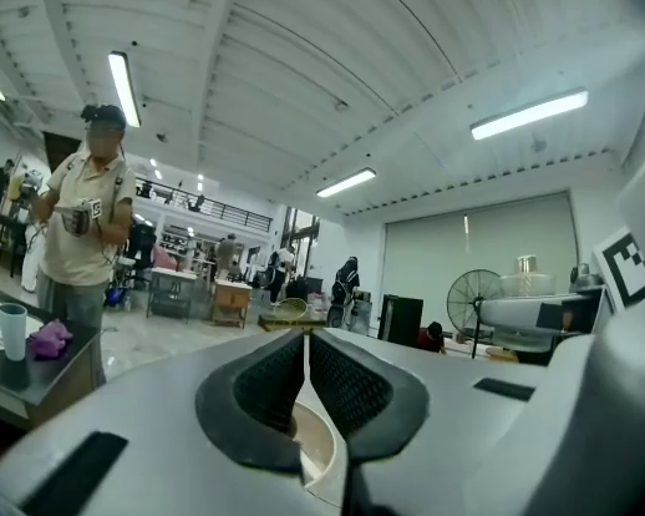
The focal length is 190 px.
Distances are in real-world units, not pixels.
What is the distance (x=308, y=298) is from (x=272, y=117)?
3735mm

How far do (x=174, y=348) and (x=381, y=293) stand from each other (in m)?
3.675

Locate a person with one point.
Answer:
(86, 229)

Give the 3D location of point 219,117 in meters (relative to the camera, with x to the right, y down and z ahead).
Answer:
(-1.276, -1.747, 1.765)

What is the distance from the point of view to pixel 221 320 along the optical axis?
9.821 feet

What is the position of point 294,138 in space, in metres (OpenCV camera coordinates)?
(-0.353, -1.576, 2.174)

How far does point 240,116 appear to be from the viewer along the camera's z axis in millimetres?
1765

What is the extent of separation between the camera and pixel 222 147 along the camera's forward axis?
7.824 feet

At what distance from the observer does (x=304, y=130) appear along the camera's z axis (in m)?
1.988

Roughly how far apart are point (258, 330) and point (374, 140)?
11.289ft

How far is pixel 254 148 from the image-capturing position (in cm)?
243.6

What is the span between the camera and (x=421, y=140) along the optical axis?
74.38 inches

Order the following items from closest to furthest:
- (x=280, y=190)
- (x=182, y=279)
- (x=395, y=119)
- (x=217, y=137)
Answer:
(x=395, y=119), (x=217, y=137), (x=182, y=279), (x=280, y=190)

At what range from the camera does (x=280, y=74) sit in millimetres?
1216

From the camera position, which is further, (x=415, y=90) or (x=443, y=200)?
(x=443, y=200)

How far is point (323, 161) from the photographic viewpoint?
263.7 centimetres

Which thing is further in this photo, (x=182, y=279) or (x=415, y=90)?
(x=182, y=279)

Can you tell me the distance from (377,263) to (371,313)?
3.477 ft
